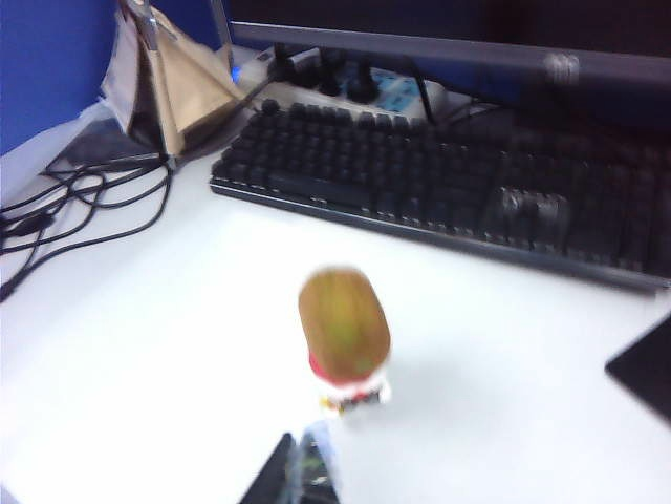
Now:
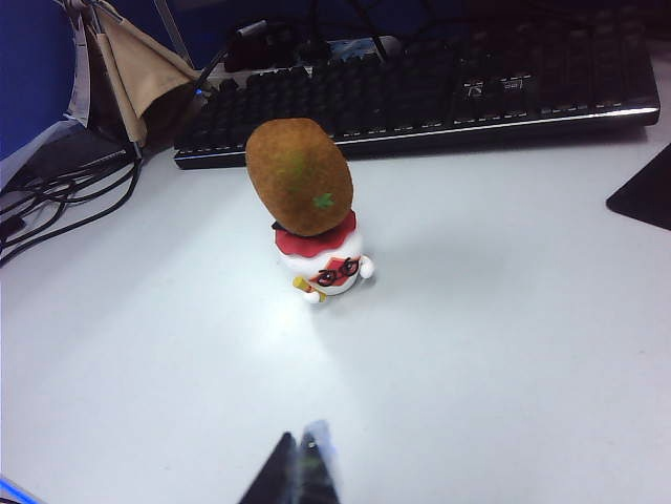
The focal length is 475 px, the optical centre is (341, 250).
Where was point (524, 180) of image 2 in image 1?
[537, 313]
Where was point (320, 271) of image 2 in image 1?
[344, 398]
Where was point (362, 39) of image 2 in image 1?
[409, 78]
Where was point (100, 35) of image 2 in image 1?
[152, 51]
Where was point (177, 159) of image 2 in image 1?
[212, 185]
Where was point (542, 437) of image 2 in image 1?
out of view
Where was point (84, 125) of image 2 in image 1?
[122, 126]
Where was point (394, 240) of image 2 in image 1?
[411, 353]
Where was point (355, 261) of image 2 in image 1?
[377, 393]
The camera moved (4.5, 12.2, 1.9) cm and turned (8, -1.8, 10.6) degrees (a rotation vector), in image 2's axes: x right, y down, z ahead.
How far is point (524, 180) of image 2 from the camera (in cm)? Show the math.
Same point in image 1: (537, 313)
Lens distortion: small
With the camera's turn undone = (537, 313) rotated by (-8, 1.8, -10.6) degrees = (574, 343)
Shift in y = 343 - 180 = 163 px
Pixels from centre = 343 - 250 = 93 px
Depth = (focal length * move down - pixels from centre * move ahead) / shift = (475 * 12.2 - 93 * 1.9) / 163 = (5795 - 176.7) / 163 = 5618.3 / 163 = 34.5 cm
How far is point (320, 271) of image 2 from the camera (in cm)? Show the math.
Same point in image 1: (344, 398)
Lens distortion: small
With the camera's turn undone = (344, 398) rotated by (-8, 1.8, -10.6) degrees = (395, 470)
Shift in y = 470 - 271 = 199 px
Pixels from centre = 470 - 250 = 220 px
Depth = (focal length * move down - pixels from centre * move ahead) / shift = (475 * 12.2 - 220 * 1.9) / 199 = (5795 - 418) / 199 = 5377 / 199 = 27.0 cm
